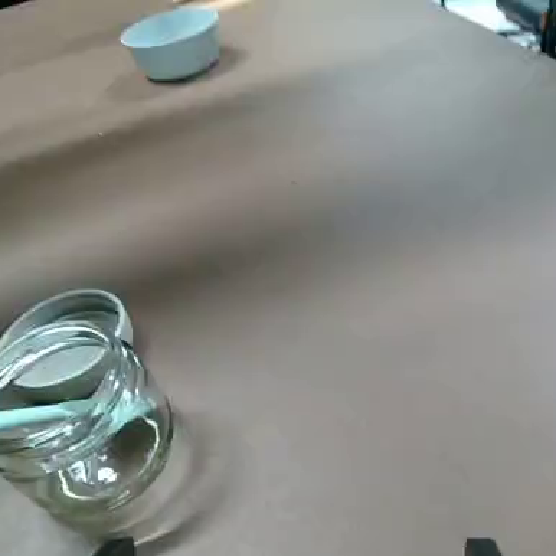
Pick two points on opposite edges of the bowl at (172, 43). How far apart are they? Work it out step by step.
True span ≈ 10.8 cm
Edges: (123, 43), (218, 43)
Span in the image = 218 - 123 = 95 px
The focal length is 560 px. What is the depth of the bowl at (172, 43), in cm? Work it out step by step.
Depth = focal length · true span / span in the image = 560 · 10.8 / 95 = 63.7 cm
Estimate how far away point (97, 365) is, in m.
0.324
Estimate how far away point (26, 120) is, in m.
0.645
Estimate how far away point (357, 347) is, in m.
0.334
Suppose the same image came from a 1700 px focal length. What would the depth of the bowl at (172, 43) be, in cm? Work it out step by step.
Depth = focal length · true span / span in the image = 1700 · 10.8 / 95 = 193.3 cm
